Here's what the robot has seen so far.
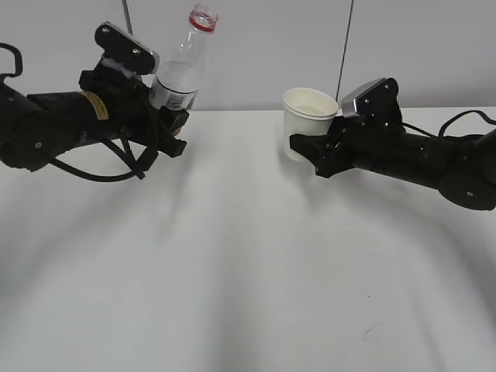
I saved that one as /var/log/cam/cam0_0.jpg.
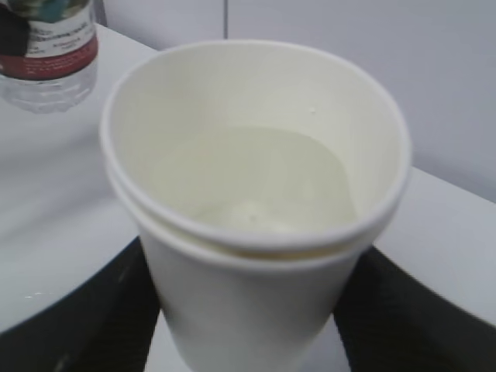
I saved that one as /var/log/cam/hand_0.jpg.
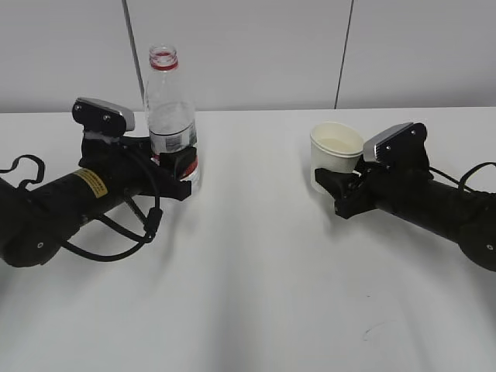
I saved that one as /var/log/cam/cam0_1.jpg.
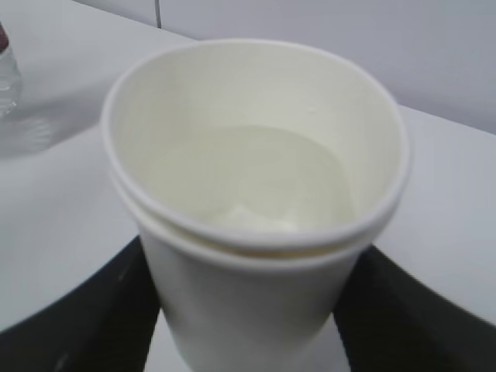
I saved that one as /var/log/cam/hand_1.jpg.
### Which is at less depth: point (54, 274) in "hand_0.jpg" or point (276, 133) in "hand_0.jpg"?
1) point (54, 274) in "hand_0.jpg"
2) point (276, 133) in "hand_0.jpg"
2

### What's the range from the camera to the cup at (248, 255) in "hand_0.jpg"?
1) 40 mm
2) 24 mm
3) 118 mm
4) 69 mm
4

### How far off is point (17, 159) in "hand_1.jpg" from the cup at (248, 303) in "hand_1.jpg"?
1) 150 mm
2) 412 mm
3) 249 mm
3

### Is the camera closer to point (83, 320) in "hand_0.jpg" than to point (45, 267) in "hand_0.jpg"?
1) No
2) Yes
2

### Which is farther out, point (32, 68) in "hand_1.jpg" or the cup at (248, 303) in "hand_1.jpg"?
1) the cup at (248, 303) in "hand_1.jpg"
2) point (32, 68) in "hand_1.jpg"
2

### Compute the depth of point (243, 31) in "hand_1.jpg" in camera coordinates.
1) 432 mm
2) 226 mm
1

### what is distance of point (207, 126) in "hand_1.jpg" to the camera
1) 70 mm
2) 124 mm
2

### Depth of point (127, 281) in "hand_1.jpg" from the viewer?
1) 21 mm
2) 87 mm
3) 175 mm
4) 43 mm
2

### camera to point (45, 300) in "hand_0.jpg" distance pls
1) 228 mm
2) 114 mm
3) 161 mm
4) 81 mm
1

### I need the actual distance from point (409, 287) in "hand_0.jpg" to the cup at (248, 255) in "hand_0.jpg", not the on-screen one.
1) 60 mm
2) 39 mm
2

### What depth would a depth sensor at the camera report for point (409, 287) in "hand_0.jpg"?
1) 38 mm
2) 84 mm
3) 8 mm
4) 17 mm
2

